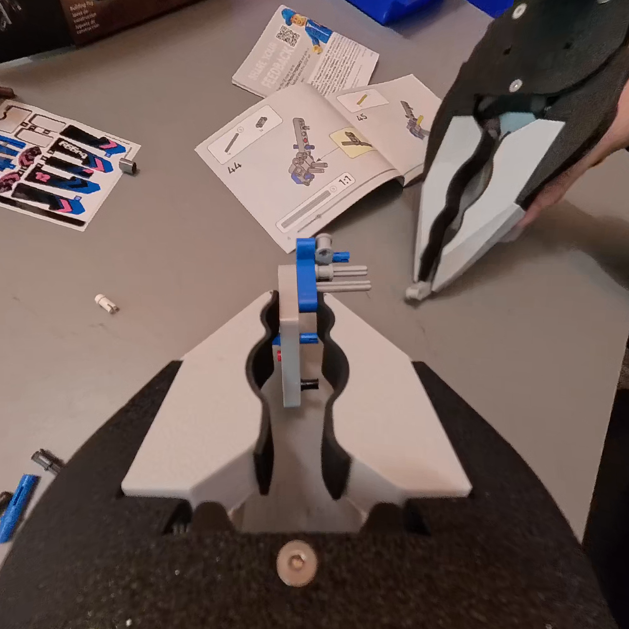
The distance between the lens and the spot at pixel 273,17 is 13 inches.
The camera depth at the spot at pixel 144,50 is 11 inches.
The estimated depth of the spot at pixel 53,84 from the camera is 9 inches.
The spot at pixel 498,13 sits 22 inches from the camera.
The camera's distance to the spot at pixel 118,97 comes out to 10 inches.
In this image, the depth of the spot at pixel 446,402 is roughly 3 inches.
